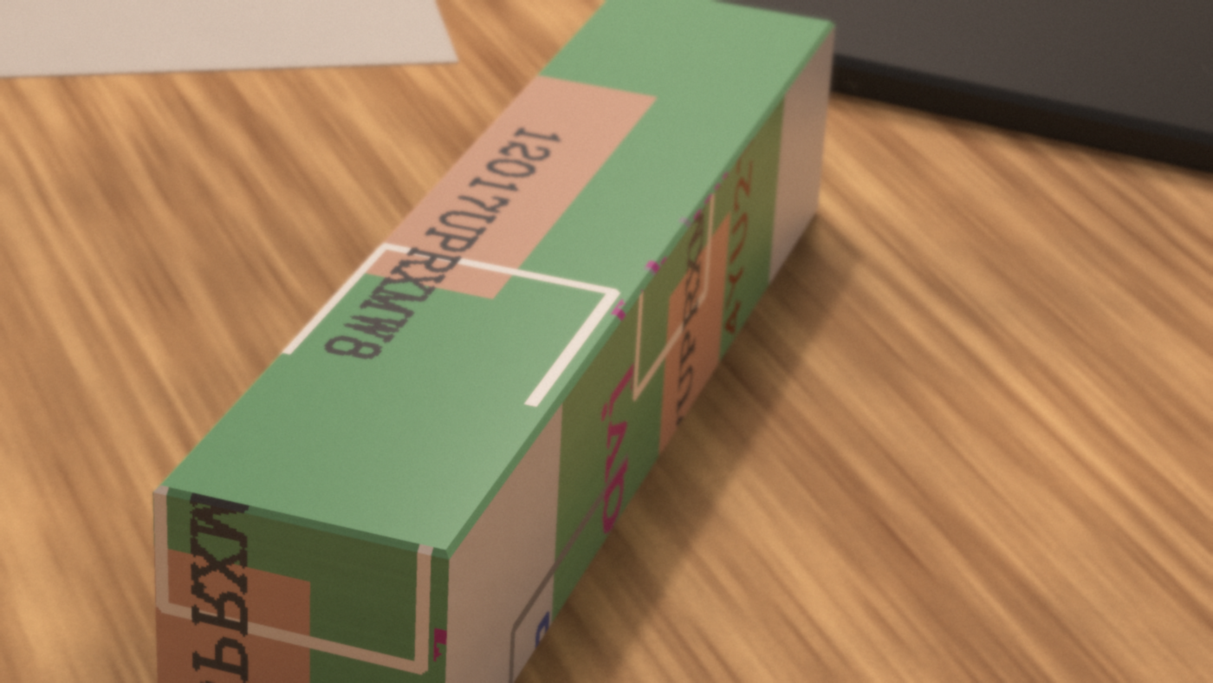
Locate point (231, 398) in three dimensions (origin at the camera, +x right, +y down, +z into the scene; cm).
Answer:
(-6.1, 0.9, 49.0)

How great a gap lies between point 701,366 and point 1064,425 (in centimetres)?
6.0

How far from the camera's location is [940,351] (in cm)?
51.6

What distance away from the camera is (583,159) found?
1.596 feet

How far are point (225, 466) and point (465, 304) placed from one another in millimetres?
57

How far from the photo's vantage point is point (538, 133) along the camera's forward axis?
0.49m

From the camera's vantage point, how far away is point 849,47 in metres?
0.61

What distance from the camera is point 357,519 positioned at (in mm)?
388

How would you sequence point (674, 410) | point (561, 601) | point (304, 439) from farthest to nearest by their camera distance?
1. point (674, 410)
2. point (561, 601)
3. point (304, 439)

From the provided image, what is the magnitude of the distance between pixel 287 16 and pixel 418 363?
22.1 centimetres

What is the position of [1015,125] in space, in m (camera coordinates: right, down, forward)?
(0.080, -0.043, 0.596)

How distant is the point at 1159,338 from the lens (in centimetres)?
52.4

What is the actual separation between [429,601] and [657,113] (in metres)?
0.14

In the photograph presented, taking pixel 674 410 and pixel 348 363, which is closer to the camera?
pixel 348 363

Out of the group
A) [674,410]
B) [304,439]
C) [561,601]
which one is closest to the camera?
[304,439]

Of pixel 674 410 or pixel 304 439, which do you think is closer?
pixel 304 439

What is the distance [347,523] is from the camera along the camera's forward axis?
38.7cm

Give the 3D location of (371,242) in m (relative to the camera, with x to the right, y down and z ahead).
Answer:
(-0.042, -0.018, 0.541)

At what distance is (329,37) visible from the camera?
621 millimetres

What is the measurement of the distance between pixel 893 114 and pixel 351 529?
0.24 meters

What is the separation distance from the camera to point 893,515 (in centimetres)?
46.9

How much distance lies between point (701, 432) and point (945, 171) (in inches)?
4.52

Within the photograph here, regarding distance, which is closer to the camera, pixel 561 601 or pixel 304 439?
pixel 304 439
